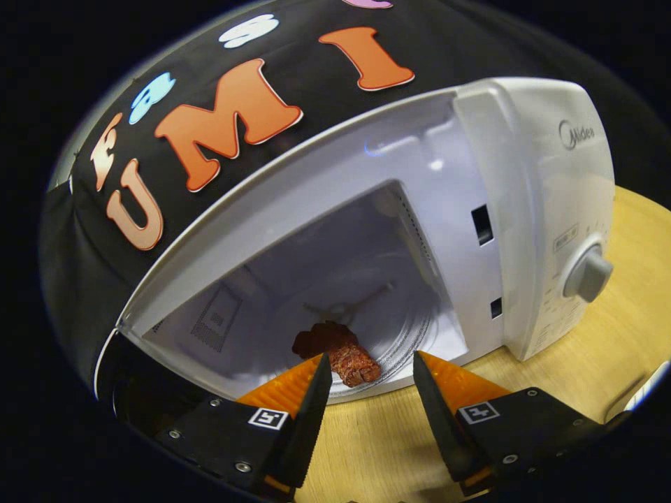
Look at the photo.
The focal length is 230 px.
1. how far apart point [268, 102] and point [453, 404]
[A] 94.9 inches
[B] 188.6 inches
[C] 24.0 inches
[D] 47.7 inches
[C]
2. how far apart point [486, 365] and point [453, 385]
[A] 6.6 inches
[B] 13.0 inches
[A]
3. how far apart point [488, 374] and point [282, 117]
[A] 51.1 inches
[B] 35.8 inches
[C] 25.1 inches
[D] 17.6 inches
[C]
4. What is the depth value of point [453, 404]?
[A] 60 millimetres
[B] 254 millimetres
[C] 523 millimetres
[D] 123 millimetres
[A]
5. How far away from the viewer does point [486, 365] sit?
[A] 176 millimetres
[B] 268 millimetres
[A]
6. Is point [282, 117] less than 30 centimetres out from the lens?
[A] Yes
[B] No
[B]
